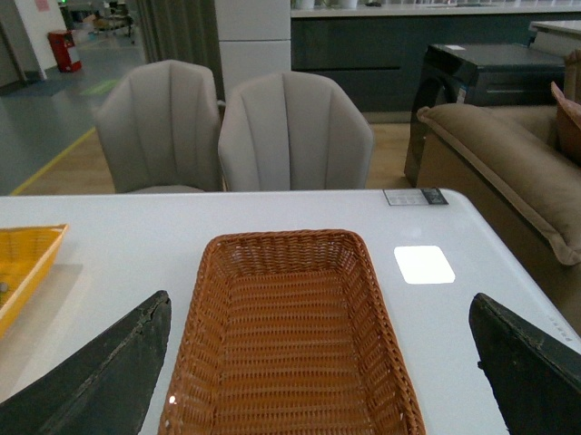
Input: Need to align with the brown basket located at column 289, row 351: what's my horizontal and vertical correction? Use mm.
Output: left by 10 millimeters, down by 306 millimeters
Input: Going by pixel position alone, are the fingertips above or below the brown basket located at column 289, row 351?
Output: above
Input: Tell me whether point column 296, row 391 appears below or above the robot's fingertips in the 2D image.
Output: below
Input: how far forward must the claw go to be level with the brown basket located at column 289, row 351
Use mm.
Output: about 241 millimeters
